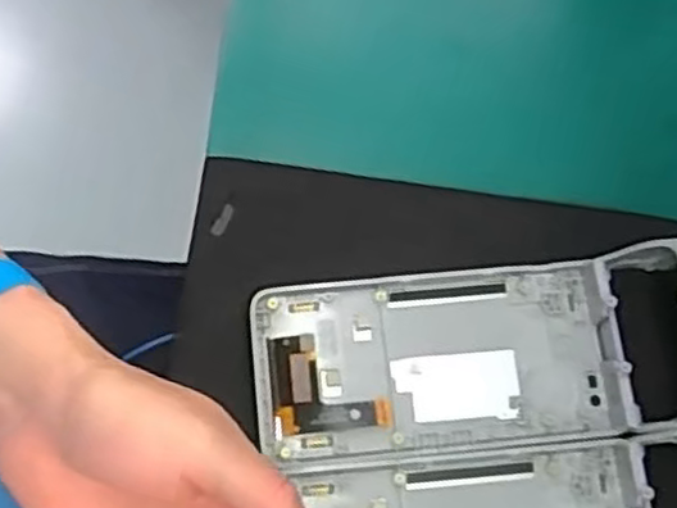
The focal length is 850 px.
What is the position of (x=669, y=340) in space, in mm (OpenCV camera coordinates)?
(162, 42, 427)

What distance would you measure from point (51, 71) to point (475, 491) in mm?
1228

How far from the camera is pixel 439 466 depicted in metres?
0.39

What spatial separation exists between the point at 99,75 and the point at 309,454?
1146 millimetres

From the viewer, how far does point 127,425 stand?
0.31 metres

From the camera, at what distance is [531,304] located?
0.41m

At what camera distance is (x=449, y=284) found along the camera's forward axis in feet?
1.34

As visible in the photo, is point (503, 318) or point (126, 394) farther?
point (503, 318)

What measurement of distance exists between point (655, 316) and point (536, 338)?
0.231ft

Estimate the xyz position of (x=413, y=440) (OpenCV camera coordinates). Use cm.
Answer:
(3.3, 8.3, 38.9)

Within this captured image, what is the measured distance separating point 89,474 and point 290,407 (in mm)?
98

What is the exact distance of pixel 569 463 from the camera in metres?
0.39

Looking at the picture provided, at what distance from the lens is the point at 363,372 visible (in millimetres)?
397

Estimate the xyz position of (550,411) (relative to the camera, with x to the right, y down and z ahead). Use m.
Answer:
(0.096, 0.070, 0.395)

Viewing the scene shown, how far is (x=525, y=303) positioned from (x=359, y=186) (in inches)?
3.86

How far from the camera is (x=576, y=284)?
41.0 cm

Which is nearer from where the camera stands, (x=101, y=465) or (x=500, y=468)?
(x=101, y=465)

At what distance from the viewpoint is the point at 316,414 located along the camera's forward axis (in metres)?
0.39

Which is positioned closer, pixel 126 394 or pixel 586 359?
pixel 126 394

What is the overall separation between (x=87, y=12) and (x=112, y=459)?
1195 mm

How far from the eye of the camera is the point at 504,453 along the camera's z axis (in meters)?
0.39
